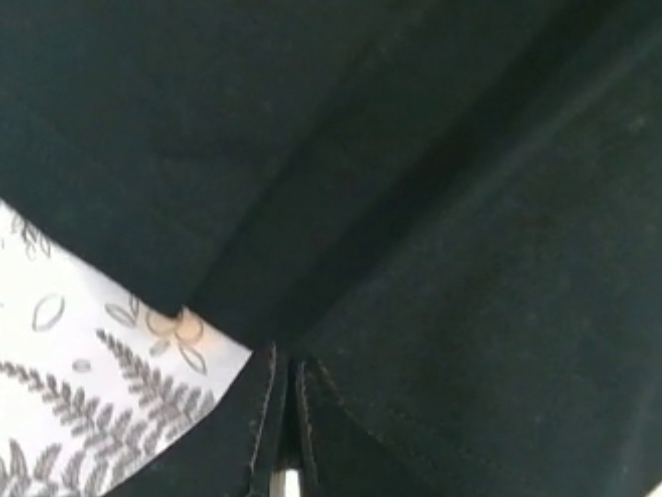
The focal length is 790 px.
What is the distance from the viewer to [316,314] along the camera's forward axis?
0.579 feet

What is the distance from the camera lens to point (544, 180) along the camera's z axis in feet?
0.562

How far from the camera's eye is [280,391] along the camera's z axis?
0.118m

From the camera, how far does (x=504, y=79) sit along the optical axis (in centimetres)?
16.9

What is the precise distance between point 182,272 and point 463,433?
0.252ft

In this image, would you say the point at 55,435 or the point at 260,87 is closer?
the point at 260,87

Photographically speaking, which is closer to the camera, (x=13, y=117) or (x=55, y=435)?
(x=13, y=117)

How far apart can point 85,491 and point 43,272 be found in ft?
0.190

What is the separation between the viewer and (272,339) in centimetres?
18.0

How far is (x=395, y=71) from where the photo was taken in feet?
0.549

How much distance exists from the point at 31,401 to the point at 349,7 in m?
0.116

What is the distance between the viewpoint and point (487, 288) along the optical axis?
0.581 feet

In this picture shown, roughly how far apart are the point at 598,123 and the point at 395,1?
0.163ft

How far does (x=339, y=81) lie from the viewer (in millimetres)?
166

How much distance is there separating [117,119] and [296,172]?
0.039 meters

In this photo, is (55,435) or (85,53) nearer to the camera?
(85,53)

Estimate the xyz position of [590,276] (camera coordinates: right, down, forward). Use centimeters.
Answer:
(5.7, 0.6, 17.7)

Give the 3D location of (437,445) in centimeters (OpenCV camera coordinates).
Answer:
(2.6, 4.7, 19.0)

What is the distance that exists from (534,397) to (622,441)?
2.6cm

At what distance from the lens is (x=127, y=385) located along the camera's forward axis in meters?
0.185

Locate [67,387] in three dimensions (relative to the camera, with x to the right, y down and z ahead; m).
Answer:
(-0.063, 0.033, 0.184)
